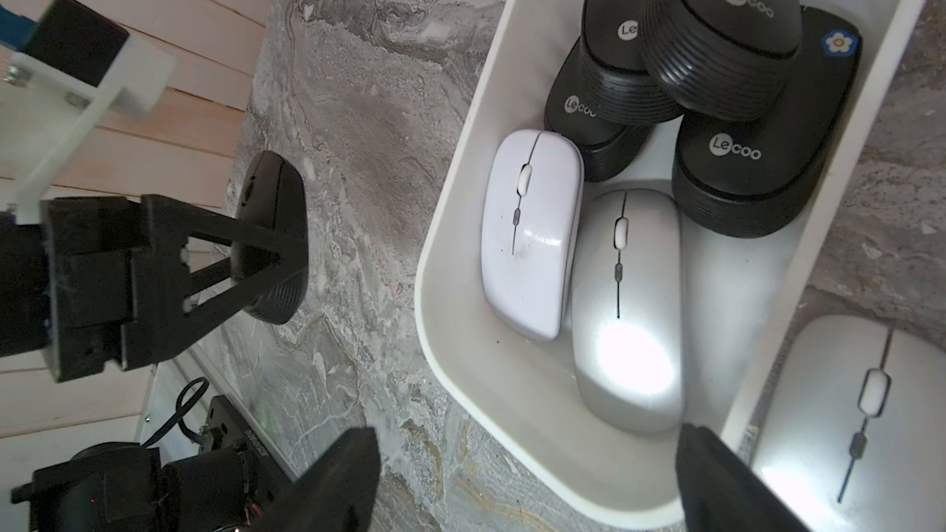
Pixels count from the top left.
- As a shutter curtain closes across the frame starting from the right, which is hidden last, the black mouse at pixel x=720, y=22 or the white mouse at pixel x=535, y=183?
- The white mouse
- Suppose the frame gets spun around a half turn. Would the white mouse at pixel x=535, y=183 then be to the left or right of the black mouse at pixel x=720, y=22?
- Right
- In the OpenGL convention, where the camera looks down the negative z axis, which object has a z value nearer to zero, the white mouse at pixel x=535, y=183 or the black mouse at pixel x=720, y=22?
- The black mouse
